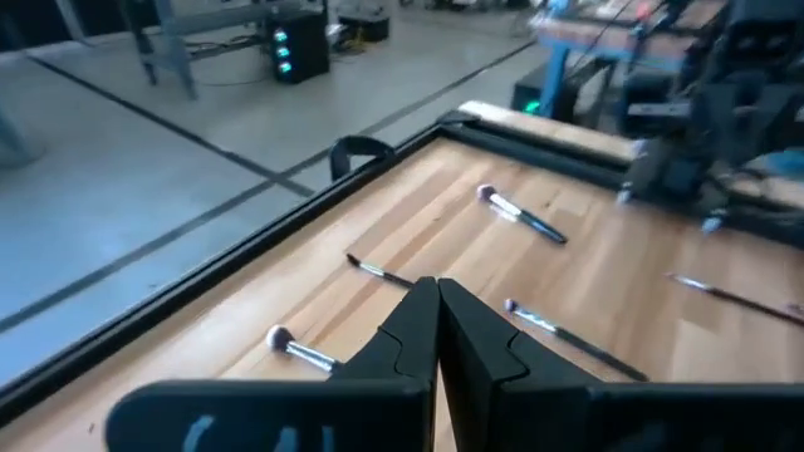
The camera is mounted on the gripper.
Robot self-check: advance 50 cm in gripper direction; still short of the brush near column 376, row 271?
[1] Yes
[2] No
[2]
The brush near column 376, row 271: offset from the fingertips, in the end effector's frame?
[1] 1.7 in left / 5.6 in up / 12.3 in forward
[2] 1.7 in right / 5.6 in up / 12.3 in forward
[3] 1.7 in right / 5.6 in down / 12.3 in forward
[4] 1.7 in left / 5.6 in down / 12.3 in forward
[4]
